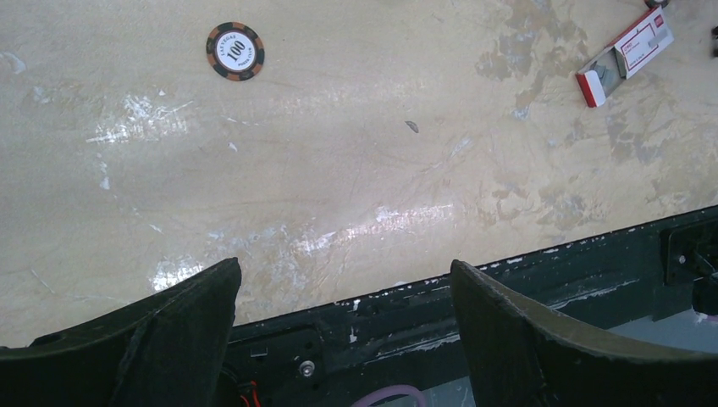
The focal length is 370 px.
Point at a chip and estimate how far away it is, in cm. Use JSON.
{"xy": [235, 47], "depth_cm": 26.0}
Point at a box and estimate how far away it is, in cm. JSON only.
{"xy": [644, 40], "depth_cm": 35.5}
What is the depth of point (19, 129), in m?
0.233
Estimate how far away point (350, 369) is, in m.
0.327
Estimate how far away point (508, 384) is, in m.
0.090
